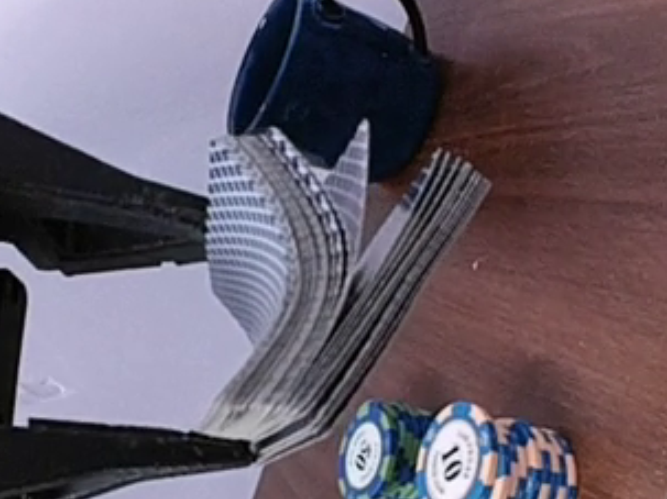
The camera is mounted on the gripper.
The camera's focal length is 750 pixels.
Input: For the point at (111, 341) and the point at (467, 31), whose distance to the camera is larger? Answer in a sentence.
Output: Of the pair the point at (111, 341) and the point at (467, 31), the one farther out is the point at (111, 341).
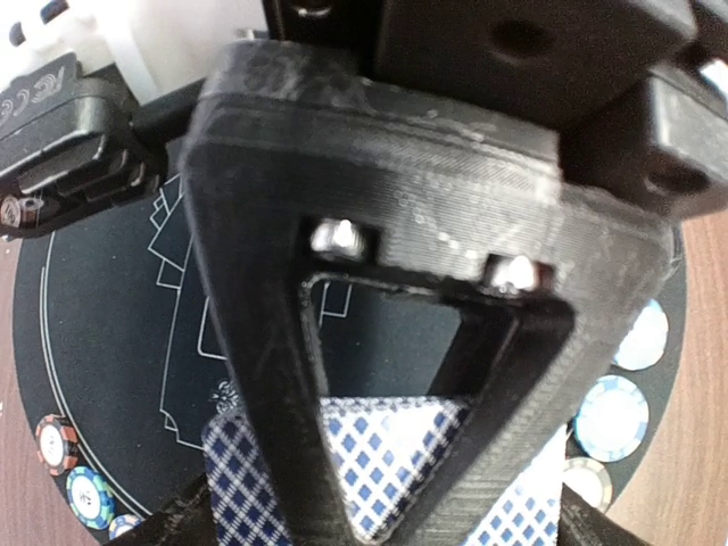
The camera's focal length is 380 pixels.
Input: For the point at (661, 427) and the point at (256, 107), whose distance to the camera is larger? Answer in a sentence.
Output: Of the pair the point at (661, 427) and the point at (256, 107), the one farther out is the point at (661, 427).
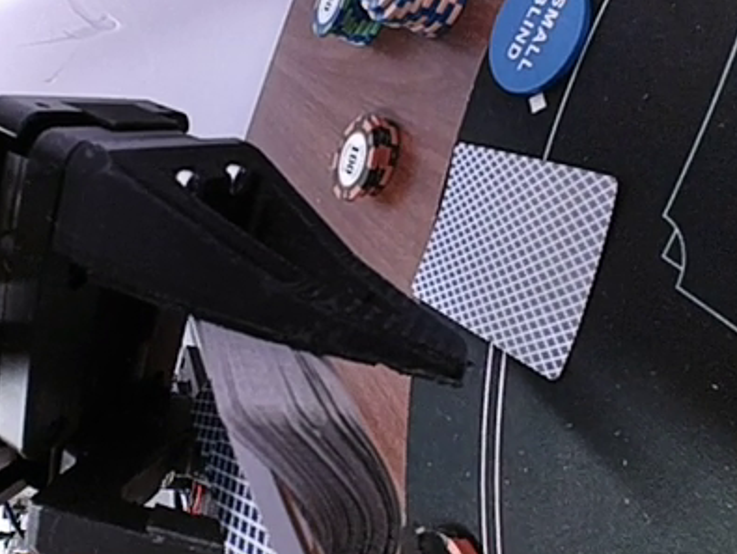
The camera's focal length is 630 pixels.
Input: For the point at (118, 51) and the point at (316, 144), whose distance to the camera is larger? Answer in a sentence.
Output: Of the pair the point at (118, 51) and the point at (316, 144), the one farther out is the point at (118, 51).
